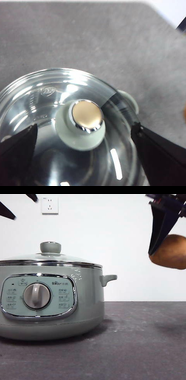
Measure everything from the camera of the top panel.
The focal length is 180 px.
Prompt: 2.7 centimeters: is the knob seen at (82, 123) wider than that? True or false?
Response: True

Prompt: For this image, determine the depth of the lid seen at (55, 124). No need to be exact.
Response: Roughly 23 centimeters

